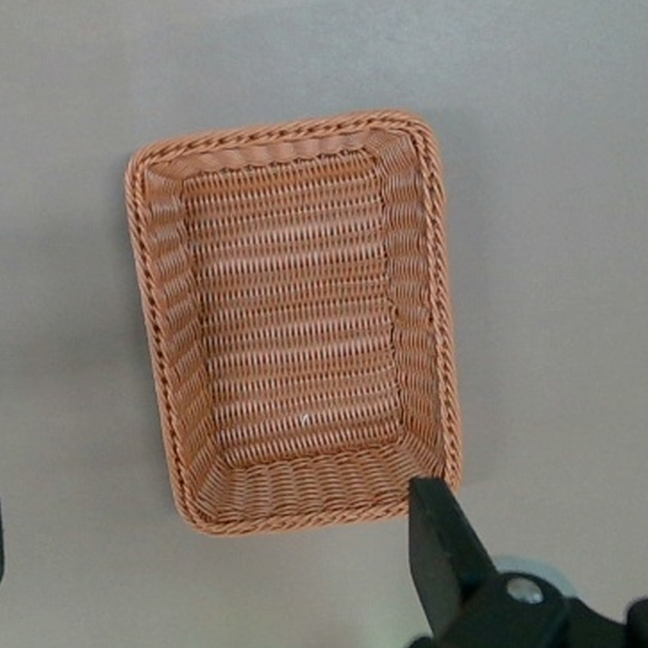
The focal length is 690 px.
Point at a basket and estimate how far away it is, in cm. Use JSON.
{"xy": [290, 250], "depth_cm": 59.9}
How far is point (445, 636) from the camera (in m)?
0.09
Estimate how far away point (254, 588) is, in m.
0.66
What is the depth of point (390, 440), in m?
0.63
